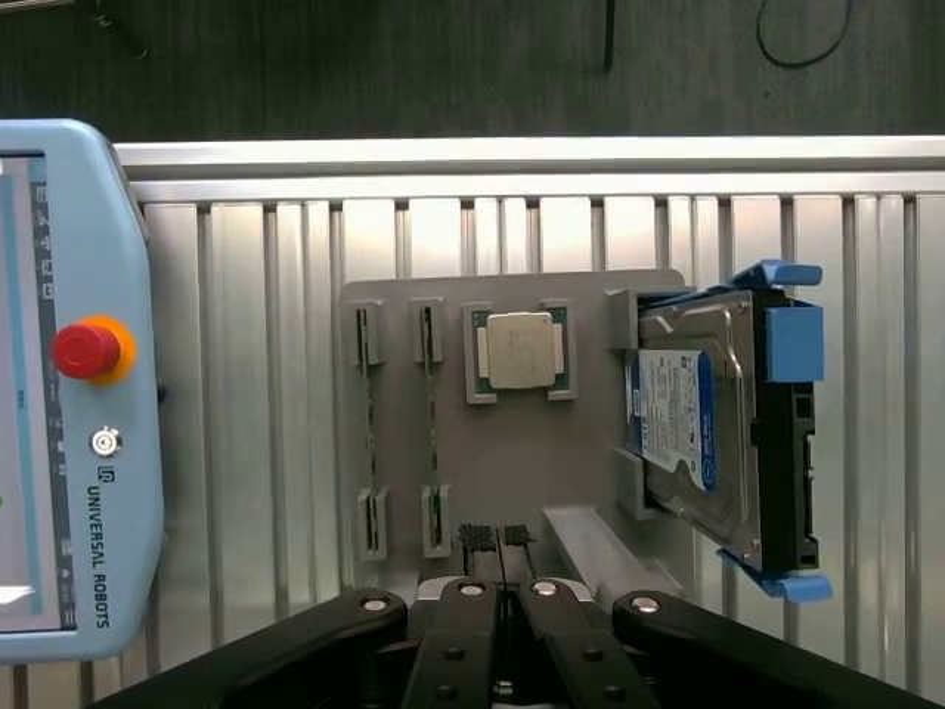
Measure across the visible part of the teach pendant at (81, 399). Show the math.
Physical span ≈ 29.5 cm
Edges: (81, 123), (81, 660)
Apparent span = 660 - 123 = 537 px
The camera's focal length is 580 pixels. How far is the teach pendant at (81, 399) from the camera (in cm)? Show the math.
Distance from the camera = focal length × physical span / apparent span = 580 × 29.5 / 537 = 31.9 cm
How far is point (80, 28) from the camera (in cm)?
114.8
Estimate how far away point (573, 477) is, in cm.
35.1
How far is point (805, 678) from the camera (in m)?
0.079
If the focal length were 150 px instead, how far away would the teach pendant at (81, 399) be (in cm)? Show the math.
Distance from the camera = focal length × physical span / apparent span = 150 × 29.5 / 537 = 8.2 cm
